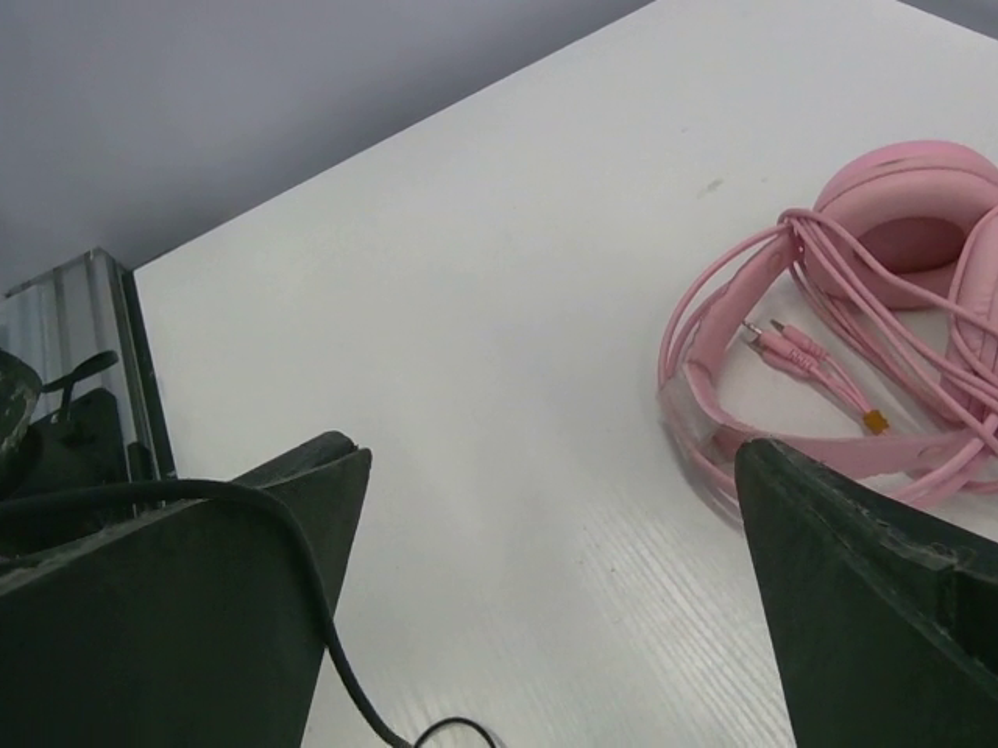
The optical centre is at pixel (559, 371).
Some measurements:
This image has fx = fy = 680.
### Give three numbers, x, y, z, in inches: the position of the padded pink headphones relative to the camera, with axes x right, y down, z forward.
(7.4, -2.8, 13.9)

### Along the camera axes (x right, y down, z forward), how far is the ear cup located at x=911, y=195 from the camera in each direction? Give signed values in inches.
(6.9, -3.4, 13.0)

